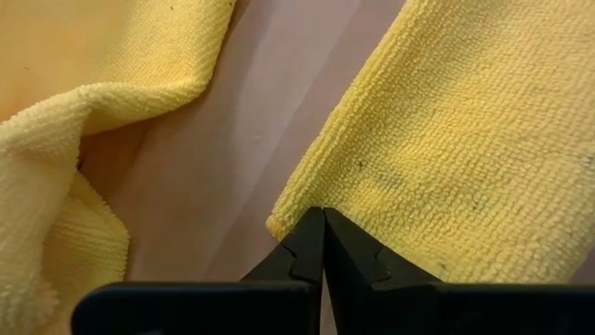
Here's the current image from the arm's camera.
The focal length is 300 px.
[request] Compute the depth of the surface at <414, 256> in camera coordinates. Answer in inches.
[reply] About 3.9 inches from the camera.
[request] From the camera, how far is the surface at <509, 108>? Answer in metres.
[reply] Maybe 0.101 metres.
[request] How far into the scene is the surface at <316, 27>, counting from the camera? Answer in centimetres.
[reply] I'd estimate 12.2 centimetres.
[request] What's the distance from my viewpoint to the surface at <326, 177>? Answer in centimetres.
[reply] Close to 10.8 centimetres.
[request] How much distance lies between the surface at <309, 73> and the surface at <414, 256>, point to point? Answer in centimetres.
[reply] The distance is about 7.8 centimetres.
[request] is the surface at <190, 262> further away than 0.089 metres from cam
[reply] yes
